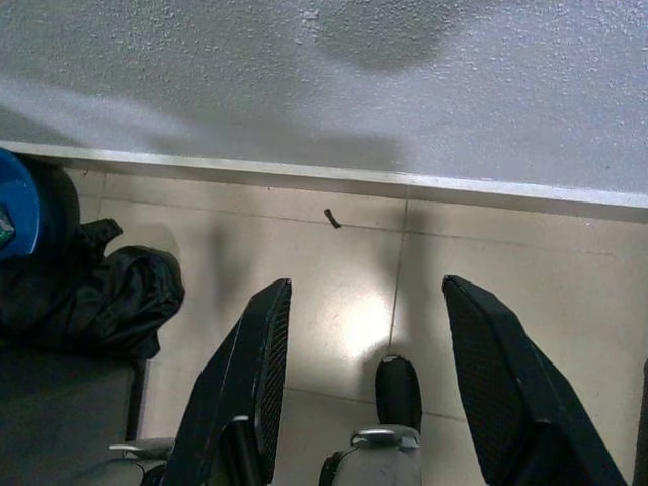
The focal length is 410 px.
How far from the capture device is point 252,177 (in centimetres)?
67.0

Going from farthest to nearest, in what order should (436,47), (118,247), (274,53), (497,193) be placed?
1. (118,247)
2. (497,193)
3. (274,53)
4. (436,47)

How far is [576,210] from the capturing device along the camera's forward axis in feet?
1.976

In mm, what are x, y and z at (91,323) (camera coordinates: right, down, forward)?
(-388, 142, 679)

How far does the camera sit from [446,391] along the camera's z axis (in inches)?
25.63

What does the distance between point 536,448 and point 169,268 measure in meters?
0.720

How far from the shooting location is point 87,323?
0.679 m

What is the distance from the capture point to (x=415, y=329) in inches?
26.33

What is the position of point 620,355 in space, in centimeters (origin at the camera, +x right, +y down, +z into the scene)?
(44.7, 17.8, 61.7)

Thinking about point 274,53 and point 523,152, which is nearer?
point 274,53

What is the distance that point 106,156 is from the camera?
67.7 cm

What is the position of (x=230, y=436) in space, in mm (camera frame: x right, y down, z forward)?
(-16, 33, 69)

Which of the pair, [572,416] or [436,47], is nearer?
[572,416]

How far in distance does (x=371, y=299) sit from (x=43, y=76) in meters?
0.525

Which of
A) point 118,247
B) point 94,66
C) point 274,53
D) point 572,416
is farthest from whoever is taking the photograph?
point 118,247

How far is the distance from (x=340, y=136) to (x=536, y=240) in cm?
38.8

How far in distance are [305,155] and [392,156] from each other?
0.119m

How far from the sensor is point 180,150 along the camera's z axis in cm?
61.1

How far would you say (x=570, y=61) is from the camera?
0.268 meters

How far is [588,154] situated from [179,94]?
1.388 feet

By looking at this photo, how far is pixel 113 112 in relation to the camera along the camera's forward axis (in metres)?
0.486

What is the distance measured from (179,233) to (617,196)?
691 mm

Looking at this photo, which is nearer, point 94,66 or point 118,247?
point 94,66
